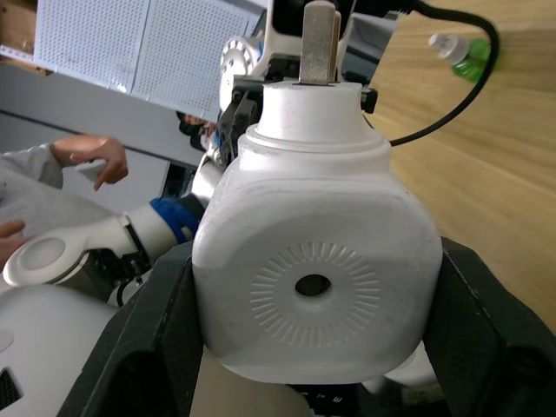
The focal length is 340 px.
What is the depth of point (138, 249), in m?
0.307
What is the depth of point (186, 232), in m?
0.328
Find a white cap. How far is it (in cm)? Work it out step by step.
Position in the image: (453, 47)
Edges: (431, 37), (465, 54)
Size in the image = √((465 - 431)² + (54 - 37)²) = 38 px
Real size ≈ 4.4 cm
Distance from the camera = focal length × real size / size in the image = 340 × 4.4 / 38 = 39.4 cm
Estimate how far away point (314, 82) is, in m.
0.078
